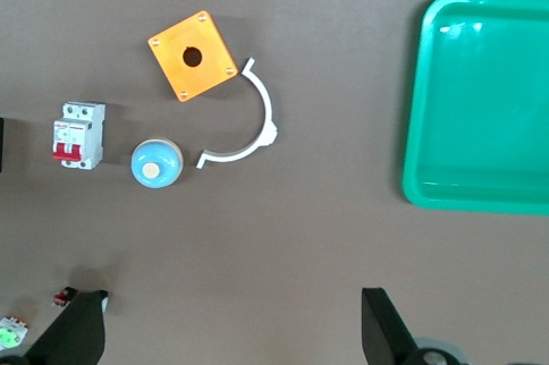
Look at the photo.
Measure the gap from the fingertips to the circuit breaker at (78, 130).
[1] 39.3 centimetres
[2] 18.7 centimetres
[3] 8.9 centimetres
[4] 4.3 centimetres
[1] 39.3 centimetres
